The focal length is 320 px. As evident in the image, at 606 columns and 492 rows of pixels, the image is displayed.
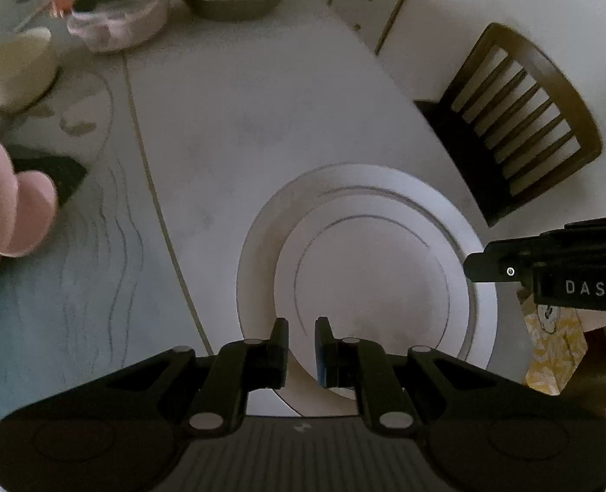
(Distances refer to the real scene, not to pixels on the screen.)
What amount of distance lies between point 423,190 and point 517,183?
2.556ft

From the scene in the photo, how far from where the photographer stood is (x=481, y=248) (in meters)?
0.239

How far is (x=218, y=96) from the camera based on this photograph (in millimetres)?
294

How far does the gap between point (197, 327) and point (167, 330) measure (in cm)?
2.2

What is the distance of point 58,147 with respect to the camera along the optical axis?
0.237 meters

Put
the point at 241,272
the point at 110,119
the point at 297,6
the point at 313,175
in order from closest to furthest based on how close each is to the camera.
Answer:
the point at 241,272
the point at 313,175
the point at 110,119
the point at 297,6

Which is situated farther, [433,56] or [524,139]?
[433,56]

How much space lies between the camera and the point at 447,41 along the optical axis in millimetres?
852

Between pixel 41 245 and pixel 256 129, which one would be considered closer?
pixel 41 245

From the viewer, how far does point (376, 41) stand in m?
1.093

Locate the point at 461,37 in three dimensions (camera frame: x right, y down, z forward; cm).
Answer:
(51.4, -67.7, 79.7)

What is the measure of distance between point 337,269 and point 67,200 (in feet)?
0.764

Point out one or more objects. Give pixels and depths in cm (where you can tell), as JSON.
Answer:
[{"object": "smaller white plate", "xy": [370, 280], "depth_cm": 23.3}, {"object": "cream bowl", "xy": [15, 73]}, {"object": "larger white plate", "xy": [261, 241], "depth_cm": 21.1}, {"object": "wooden chair", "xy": [517, 119], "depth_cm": 73.5}, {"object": "pink lidded pot", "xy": [118, 20], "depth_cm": 22.9}]

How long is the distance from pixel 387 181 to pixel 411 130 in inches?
4.84

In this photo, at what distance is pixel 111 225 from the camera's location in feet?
0.739

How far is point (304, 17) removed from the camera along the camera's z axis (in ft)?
1.264

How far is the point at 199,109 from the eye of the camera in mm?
283

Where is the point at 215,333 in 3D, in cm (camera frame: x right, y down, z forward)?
(-6.1, 6.1, 21.5)
